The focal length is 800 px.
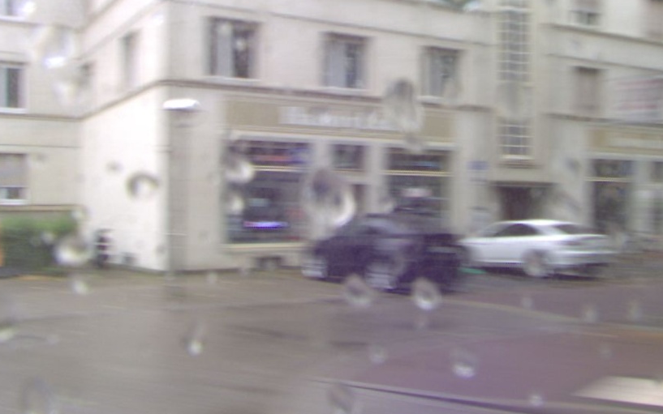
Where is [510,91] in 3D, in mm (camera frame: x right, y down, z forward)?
(6208, -3860, 27374)

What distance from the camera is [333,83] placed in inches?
933

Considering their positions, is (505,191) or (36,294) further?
(505,191)

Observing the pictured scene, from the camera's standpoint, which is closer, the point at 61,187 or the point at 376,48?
the point at 376,48

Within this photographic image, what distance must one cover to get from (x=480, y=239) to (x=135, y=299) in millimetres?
10472

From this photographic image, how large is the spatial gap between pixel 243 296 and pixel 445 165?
11.6 m

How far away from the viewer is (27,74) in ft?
90.9

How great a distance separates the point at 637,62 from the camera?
29.6 metres

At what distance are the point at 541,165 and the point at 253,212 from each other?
35.1 feet

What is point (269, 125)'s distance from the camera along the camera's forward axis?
22001mm

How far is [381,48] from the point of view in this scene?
23903 millimetres

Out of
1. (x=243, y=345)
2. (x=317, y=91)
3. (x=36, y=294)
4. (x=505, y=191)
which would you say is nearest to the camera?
(x=243, y=345)

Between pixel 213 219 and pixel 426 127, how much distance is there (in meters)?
7.50

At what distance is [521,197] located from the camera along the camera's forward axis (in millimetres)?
27314

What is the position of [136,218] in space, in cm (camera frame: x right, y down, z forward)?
(-549, 31, 2263)

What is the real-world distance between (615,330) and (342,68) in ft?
48.6

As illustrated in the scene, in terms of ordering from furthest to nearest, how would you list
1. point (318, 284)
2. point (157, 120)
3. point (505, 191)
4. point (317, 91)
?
point (505, 191) → point (317, 91) → point (157, 120) → point (318, 284)

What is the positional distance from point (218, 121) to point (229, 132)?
1.27 feet

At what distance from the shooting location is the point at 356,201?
78.2ft

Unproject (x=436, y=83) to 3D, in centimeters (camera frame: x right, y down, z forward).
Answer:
(333, -376, 2518)

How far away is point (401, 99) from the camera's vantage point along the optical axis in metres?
24.2

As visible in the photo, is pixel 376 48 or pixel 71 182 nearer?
pixel 376 48

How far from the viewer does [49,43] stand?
27868 mm
